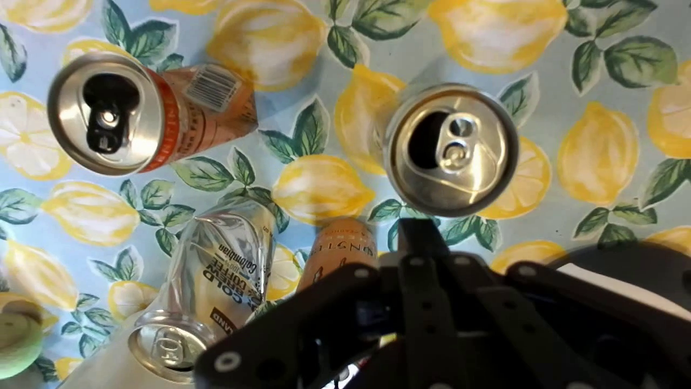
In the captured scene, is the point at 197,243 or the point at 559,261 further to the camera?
the point at 559,261

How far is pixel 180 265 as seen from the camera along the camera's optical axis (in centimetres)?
26.6

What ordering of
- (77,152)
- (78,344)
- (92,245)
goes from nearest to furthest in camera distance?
(77,152)
(92,245)
(78,344)

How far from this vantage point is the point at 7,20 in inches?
11.78

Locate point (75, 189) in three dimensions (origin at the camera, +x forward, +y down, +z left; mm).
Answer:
(364, -7, 251)

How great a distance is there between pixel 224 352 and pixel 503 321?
64mm

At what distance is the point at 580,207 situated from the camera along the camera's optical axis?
0.33 metres

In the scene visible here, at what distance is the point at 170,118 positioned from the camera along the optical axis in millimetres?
178

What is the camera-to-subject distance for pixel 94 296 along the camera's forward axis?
424 mm

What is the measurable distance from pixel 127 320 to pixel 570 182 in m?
0.44

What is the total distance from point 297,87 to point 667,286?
13.04 inches

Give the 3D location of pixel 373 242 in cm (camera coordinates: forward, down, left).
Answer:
(34.1, 3.8, -2.2)

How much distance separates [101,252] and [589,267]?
0.45m

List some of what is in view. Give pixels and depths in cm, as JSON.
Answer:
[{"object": "smooth orange can", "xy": [343, 243], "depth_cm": 31.6}, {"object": "crushed orange can", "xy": [194, 108], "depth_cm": 19.1}, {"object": "crushed silver can", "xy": [221, 265], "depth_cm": 28.7}]

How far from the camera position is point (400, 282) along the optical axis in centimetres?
11.5

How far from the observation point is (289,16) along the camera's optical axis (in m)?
0.28

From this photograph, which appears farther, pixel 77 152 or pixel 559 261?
pixel 559 261

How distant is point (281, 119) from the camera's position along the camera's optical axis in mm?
318
